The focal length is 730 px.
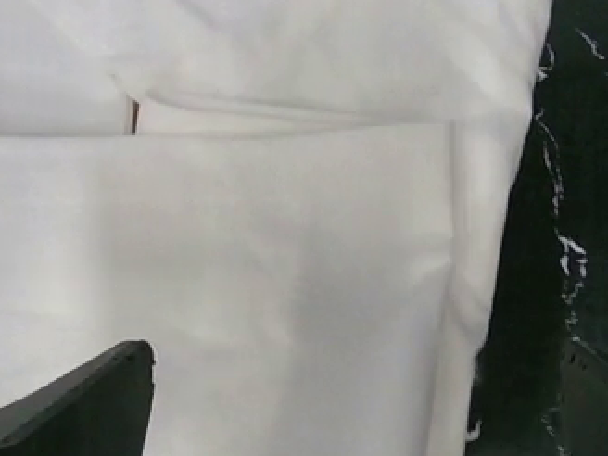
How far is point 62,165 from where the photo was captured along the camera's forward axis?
24.2 cm

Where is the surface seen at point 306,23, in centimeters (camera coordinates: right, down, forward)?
(0.1, -6.6, 24.0)

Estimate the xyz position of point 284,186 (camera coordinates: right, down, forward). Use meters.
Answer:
(-0.006, -0.013, 0.236)

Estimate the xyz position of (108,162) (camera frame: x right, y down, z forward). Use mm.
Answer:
(-63, -21, 241)

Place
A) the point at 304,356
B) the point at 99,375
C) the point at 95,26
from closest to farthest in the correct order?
the point at 99,375 → the point at 304,356 → the point at 95,26

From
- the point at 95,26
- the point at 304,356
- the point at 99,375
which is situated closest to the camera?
the point at 99,375

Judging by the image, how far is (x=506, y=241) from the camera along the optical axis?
235 mm

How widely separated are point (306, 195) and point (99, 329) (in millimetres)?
78

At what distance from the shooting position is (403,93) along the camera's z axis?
0.772 feet

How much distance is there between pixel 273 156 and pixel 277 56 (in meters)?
0.033

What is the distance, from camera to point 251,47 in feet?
0.791

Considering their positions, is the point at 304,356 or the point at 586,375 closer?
the point at 586,375

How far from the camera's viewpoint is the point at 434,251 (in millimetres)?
228

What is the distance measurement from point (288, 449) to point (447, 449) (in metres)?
0.051

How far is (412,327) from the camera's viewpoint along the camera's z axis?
0.735 ft

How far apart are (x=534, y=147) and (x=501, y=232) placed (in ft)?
0.105

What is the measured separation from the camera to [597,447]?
0.398 feet

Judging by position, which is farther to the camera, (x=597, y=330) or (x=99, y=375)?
(x=597, y=330)

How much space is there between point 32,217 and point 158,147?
4.6 cm

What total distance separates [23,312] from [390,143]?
0.419 feet

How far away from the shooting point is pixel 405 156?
232 mm

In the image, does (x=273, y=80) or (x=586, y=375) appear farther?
(x=273, y=80)

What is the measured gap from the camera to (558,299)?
23.1cm
